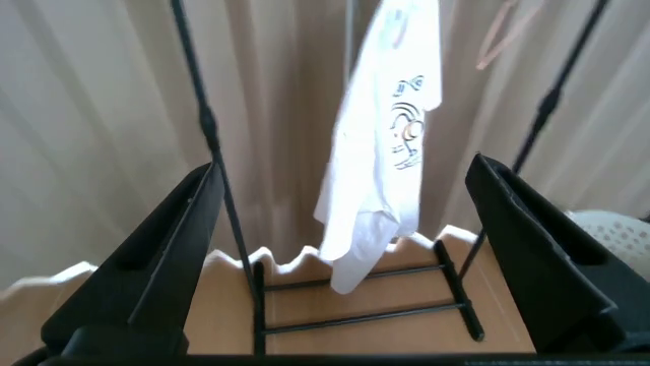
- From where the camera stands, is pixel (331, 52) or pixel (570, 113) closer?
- pixel (331, 52)
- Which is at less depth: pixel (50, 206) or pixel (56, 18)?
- pixel (56, 18)
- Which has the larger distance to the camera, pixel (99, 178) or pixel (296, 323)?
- pixel (296, 323)
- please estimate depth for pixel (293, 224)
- 122.0 cm
